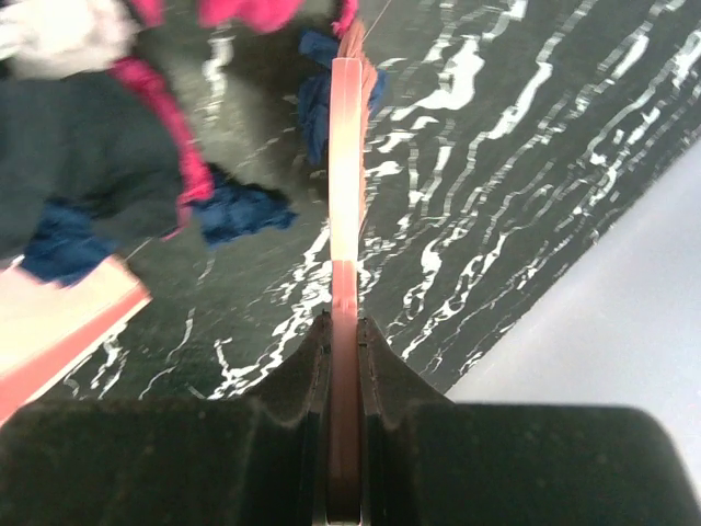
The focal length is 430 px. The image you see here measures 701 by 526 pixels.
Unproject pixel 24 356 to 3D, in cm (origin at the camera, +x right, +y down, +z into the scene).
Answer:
(-17.8, 4.9, 23.1)

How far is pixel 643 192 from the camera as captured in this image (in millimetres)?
387

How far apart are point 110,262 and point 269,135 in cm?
11.2

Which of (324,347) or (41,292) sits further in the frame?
(41,292)

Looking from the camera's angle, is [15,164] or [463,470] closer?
[463,470]

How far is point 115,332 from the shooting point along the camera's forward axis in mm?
269

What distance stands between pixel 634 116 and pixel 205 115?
30.3 centimetres

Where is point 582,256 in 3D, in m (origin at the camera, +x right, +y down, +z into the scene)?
(0.229, -0.010, 0.423)

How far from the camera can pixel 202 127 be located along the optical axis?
0.205m

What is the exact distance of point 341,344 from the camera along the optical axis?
0.370 feet

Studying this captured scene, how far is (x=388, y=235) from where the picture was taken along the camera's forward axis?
0.988ft

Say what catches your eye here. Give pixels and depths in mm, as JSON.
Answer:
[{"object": "brush", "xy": [345, 163], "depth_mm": 131}]

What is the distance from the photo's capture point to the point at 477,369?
0.504 metres

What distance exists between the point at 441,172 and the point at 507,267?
5.78 inches

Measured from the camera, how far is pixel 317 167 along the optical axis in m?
0.244

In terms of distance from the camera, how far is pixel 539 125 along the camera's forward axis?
285 mm

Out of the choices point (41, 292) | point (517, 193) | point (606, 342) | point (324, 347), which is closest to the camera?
point (324, 347)

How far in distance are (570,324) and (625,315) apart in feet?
0.174
